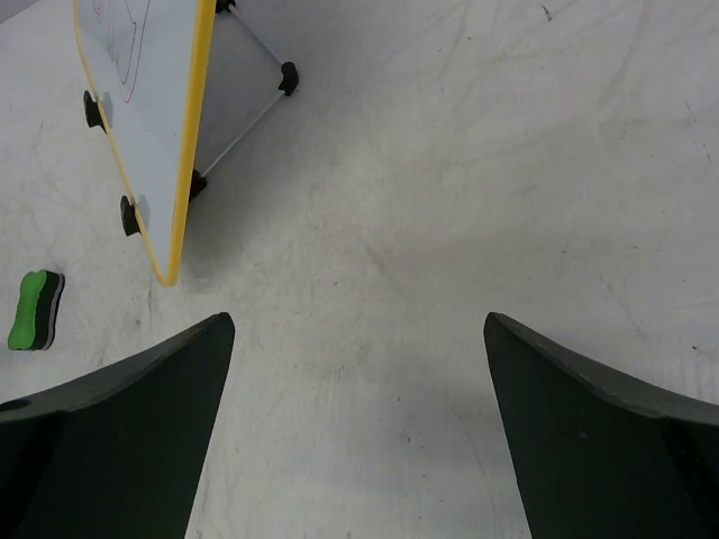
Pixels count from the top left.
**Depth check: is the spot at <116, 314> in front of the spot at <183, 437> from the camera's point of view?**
No

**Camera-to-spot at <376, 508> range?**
The camera is separated from the spot at <376, 508> by 22 cm.

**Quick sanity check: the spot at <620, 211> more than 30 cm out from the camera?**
No

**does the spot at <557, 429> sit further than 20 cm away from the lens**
No

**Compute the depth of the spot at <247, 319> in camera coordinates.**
The spot at <247, 319> lies at roughly 29 cm from the camera.

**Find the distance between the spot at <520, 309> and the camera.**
The spot at <520, 309> sits 22 cm from the camera.

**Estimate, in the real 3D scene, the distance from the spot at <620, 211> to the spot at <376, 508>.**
The estimated distance from the spot at <376, 508> to the spot at <620, 211> is 19 cm.

